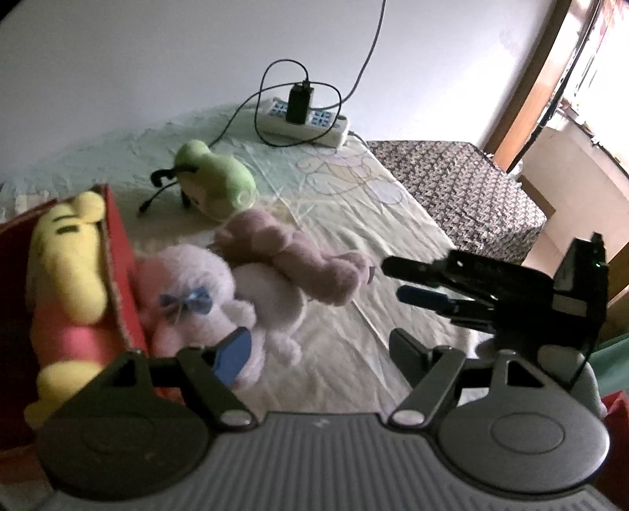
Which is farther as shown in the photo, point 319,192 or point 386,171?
point 386,171

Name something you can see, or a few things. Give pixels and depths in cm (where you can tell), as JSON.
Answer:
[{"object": "mauve plush", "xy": [290, 258], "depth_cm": 24.9}, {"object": "pink shirt", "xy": [77, 343], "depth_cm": 11.4}, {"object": "dark patterned cover", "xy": [463, 184], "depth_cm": 81.9}, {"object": "green plush", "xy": [214, 180], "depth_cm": 30.6}, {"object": "red box", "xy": [118, 251]}, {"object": "blue bow", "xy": [196, 291], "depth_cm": 19.7}]

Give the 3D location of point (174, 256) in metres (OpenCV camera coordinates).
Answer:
(-0.112, -0.003, 0.200)

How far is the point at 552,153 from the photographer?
1.640 m

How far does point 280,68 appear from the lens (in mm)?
529

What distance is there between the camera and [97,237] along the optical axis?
0.509 ft

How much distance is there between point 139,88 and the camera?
0.404 metres

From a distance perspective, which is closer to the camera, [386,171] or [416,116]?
[386,171]

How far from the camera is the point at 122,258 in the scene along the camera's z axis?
0.190m

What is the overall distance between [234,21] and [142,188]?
1.177 feet

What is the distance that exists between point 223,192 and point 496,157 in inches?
53.53

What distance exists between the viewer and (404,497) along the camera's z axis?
37mm

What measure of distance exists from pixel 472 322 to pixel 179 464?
0.265 meters

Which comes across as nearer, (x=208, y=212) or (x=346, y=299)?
(x=346, y=299)

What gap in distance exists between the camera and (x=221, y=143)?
1.535ft

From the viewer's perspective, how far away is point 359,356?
0.948 feet

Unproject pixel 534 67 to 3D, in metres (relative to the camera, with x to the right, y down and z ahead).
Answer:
(0.892, -0.815, 0.781)

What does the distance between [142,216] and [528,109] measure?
1.498m
